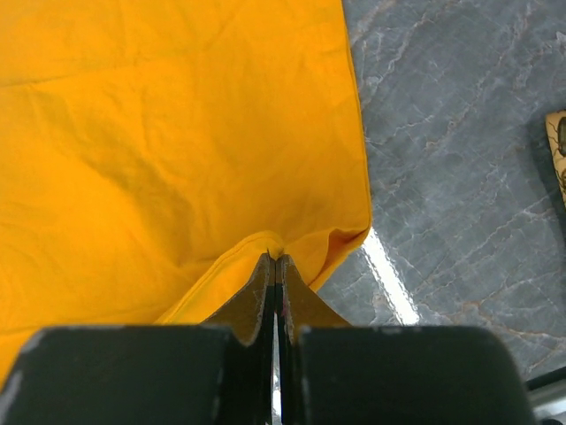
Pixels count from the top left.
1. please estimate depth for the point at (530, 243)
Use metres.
0.272 metres.
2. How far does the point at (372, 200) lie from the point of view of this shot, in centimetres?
28.7 centimetres.
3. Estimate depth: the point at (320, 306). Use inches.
3.5 inches.
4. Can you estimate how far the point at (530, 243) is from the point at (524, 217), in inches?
0.8 inches.
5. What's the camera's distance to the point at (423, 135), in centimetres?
28.0 centimetres.
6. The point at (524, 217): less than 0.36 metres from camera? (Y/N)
Y.
